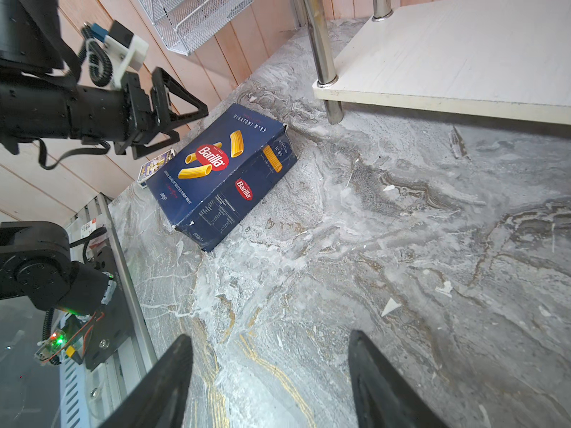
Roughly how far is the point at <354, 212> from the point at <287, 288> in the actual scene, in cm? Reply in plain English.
About 11.6 cm apart.
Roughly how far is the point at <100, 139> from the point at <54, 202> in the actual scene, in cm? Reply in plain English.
About 41.2 cm apart.
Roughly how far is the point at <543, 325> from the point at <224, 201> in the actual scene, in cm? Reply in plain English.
About 31.0 cm apart.
